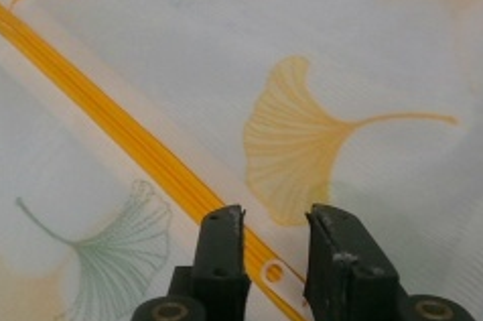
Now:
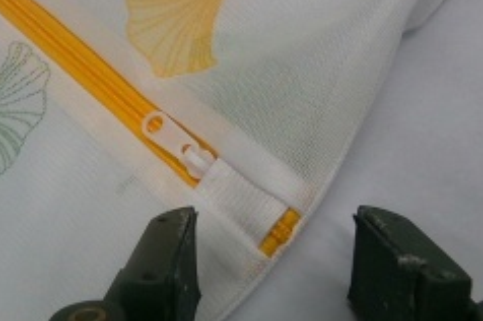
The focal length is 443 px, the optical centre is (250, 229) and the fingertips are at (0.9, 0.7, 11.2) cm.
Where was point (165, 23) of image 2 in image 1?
[282, 171]
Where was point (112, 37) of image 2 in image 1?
[232, 182]
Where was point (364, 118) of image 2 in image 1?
out of view
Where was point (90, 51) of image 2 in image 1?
[209, 193]
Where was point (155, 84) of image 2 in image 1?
[273, 231]
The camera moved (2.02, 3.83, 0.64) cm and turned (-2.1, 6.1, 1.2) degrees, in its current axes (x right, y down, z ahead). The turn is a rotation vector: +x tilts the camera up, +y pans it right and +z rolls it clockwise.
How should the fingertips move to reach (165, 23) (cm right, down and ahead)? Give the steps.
In image 1: (282, 171)
Lens distortion: small
With the camera's turn undone = (282, 171) rotated by (2.1, -6.1, -1.2) degrees = (233, 154)
Disparity in y = 154 - 23 = 131 px
Pixels from centre = 154 - 229 = -75 px
Depth = (focal length * move down - pixels from centre * move ahead) / disparity = (443 * 3.83 - (-75) * 0.64) / 131 = (1696.69 - (-48)) / 131 = 1744.69 / 131 = 13.3 cm
Right of the camera = (x - centre x) * depth / focal length = (165 - 250) * 13.3 / 443 = -2.6 cm
Down from the camera = (y - centre y) * depth / focal length = (23 - 229) * 13.3 / 443 = -6.2 cm
From the fingertips = (right, down, depth) - fingertips = (-2.6, -6.2, 13.3) - (0.9, 0.7, 11.2) = (-3.5, -6.9, 2.1) cm
Would closing now pinch that exact spot? no
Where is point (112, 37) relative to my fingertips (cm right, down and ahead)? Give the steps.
In image 1: (232, 182)
Lens distortion: small
With the camera's turn undone = (232, 182) rotated by (2.1, -6.1, -1.2) degrees = (183, 166)
Disparity in y = 166 - 37 = 129 px
Pixels from centre = 166 - 229 = -63 px
Depth = (focal length * move down - pixels from centre * move ahead) / disparity = (443 * 3.83 - (-63) * 0.64) / 129 = (1696.69 - (-40.32)) / 129 = 1737.01 / 129 = 13.5 cm
Right of the camera = (x - centre x) * depth / focal length = (112 - 250) * 13.5 / 443 = -4.2 cm
Down from the camera = (y - centre y) * depth / focal length = (37 - 229) * 13.5 / 443 = -5.9 cm
From the fingertips = (right, down, depth) - fingertips = (-4.2, -5.9, 13.5) - (0.9, 0.7, 11.2) = (-5.1, -6.6, 2.3) cm
Would closing now pinch that exact spot? no
